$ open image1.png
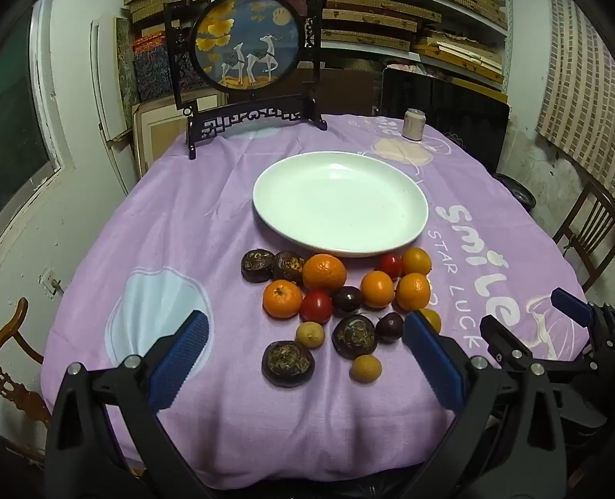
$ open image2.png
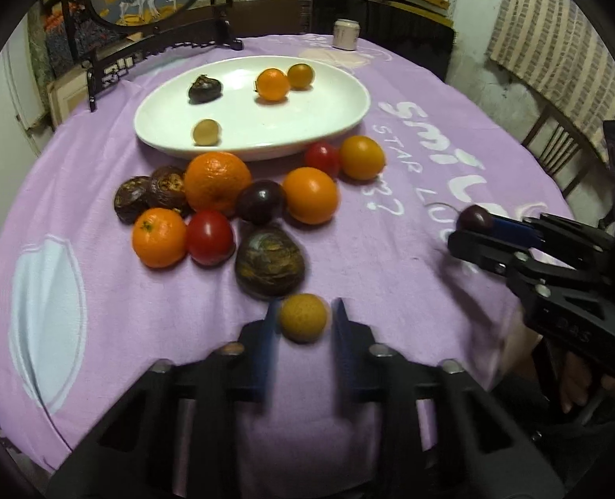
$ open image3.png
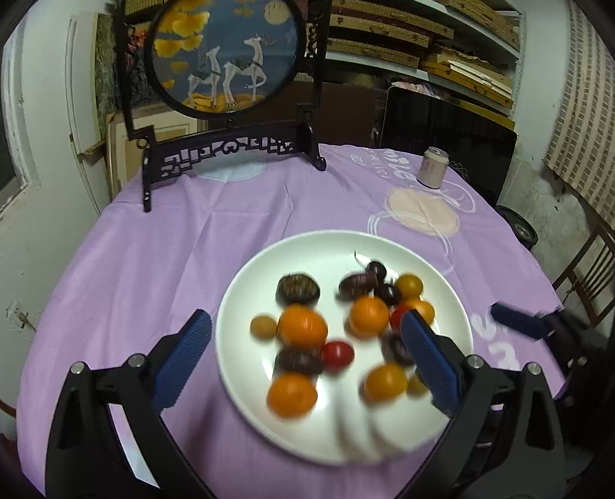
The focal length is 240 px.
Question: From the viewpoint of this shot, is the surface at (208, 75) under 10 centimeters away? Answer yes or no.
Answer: No

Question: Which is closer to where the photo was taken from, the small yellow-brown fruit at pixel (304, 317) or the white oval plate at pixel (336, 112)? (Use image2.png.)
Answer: Of the small yellow-brown fruit at pixel (304, 317) and the white oval plate at pixel (336, 112), the shallower in depth is the small yellow-brown fruit.

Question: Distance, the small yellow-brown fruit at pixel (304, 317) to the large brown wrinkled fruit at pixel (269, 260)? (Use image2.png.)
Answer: Going straight from the small yellow-brown fruit at pixel (304, 317) to the large brown wrinkled fruit at pixel (269, 260) covers 3.3 centimeters.

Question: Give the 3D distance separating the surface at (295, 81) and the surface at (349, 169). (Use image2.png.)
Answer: The straight-line distance between the surface at (295, 81) and the surface at (349, 169) is 17.0 centimeters.

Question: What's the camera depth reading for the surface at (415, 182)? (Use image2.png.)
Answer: Seen from the camera, the surface at (415, 182) lies at a depth of 19.4 centimeters.

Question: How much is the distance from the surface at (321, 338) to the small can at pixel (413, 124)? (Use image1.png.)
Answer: distance from the surface at (321, 338) to the small can at pixel (413, 124) is roughly 64.8 centimeters

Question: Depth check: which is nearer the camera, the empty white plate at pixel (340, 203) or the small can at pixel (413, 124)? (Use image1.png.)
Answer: Comparing the empty white plate at pixel (340, 203) with the small can at pixel (413, 124), the nearer to the camera is the empty white plate.

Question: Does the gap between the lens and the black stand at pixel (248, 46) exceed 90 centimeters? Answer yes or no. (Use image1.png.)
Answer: No

